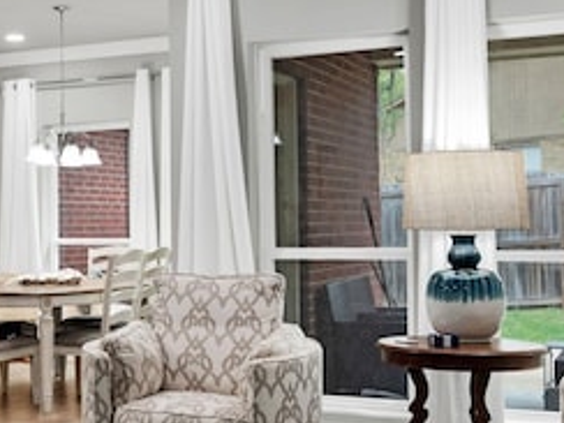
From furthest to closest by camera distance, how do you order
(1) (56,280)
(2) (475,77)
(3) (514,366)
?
(1) (56,280) → (2) (475,77) → (3) (514,366)

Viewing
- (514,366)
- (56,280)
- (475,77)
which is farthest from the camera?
(56,280)

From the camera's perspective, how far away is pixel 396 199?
4.98 meters

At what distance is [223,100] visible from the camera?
490 cm

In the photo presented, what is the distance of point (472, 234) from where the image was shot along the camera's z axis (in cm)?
425

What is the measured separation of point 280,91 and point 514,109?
1094 millimetres

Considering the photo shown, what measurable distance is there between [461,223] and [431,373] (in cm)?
94

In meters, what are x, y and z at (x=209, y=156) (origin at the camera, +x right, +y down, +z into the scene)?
(-0.34, -0.26, 4.90)

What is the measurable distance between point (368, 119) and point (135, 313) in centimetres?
232

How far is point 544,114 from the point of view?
4723 millimetres

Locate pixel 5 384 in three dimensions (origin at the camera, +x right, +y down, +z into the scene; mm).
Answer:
(-1820, 1153, 6690)

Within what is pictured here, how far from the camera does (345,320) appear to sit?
5060mm

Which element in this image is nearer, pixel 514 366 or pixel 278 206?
pixel 514 366

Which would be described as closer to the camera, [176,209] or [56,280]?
[176,209]

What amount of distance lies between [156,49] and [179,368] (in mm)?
4240

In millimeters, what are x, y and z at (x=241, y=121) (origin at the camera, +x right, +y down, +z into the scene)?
(-197, -432, 5017)

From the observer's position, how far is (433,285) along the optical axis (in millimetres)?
4035

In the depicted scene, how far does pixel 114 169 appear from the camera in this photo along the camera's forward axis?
8.39 meters

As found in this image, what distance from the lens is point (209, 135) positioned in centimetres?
490

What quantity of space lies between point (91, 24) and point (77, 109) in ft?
3.70

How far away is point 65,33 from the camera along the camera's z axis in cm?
772

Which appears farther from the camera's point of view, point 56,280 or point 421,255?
point 56,280

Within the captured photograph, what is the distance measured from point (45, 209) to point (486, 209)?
529cm
